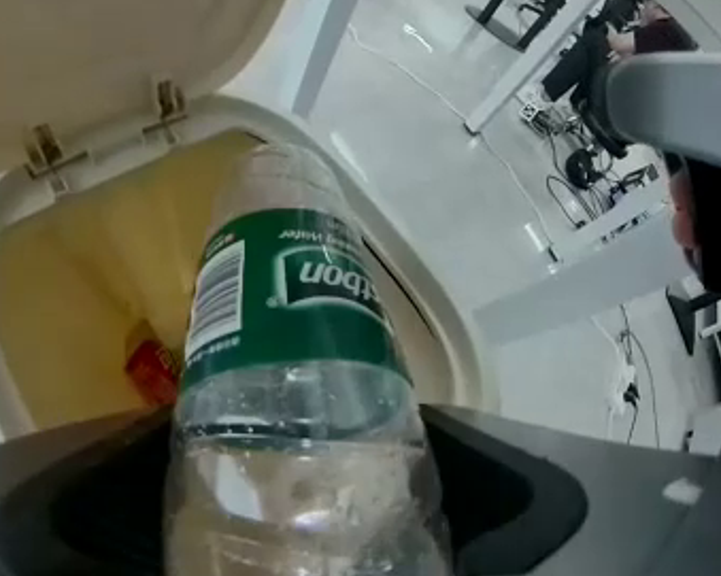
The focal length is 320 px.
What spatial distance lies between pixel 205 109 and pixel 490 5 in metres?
2.798

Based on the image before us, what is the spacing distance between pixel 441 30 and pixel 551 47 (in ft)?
3.046

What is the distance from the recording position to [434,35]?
131.7 centimetres

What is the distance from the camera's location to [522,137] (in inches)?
48.42

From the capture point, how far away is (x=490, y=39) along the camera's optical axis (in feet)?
5.594

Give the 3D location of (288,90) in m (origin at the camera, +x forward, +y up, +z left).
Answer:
(0.521, 0.370, 0.124)

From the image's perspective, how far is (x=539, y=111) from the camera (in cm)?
128.6

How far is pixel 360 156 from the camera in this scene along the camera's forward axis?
0.767 m

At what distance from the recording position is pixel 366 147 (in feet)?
2.582

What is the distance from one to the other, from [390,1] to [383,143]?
1.183 metres

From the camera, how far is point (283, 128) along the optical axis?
0.175 meters

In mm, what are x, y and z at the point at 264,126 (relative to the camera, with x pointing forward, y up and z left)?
(173, 98, 56)

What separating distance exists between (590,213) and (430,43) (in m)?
1.023

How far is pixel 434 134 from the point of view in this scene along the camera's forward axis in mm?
938

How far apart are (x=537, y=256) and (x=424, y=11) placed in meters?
1.488

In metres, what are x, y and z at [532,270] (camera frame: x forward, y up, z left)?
(0.922, 0.043, -0.508)

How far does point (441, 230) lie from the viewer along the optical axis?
31.43 inches
